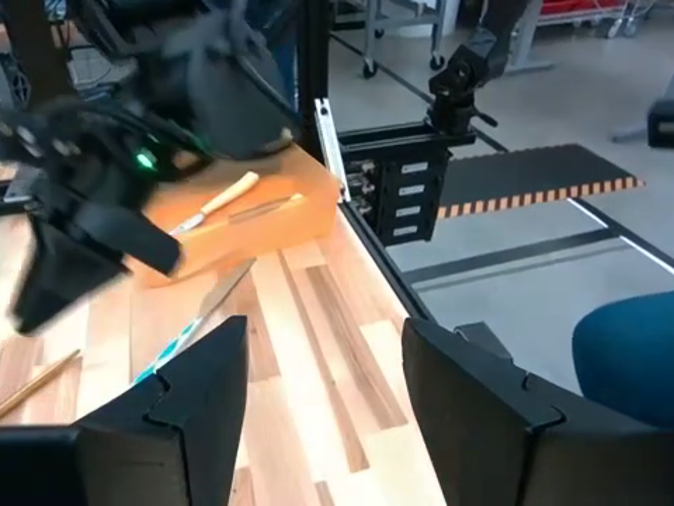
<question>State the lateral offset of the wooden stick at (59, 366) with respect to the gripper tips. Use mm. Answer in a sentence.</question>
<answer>Centering the tool tip on the wooden stick at (59, 366) calls for a sideways translation of 221mm left.</answer>
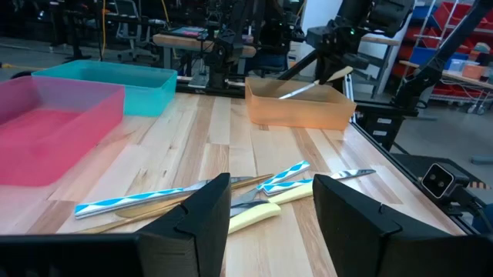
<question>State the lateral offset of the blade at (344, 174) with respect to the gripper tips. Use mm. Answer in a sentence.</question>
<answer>Centering the tool tip on the blade at (344, 174) calls for a sideways translation of 149mm right.</answer>
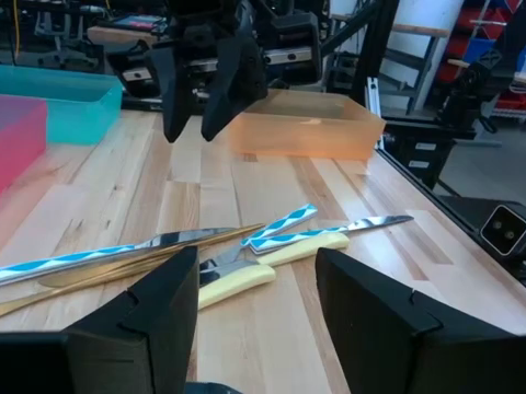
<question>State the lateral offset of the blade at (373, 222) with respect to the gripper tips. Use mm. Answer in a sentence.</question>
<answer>Centering the tool tip on the blade at (373, 222) calls for a sideways translation of 160mm right.</answer>
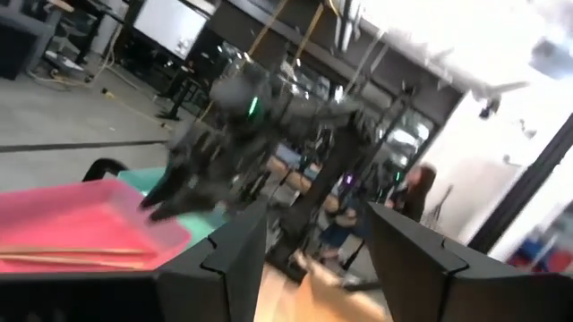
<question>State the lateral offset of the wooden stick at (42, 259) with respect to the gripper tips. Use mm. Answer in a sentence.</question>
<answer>Centering the tool tip on the wooden stick at (42, 259) calls for a sideways translation of 338mm left.</answer>
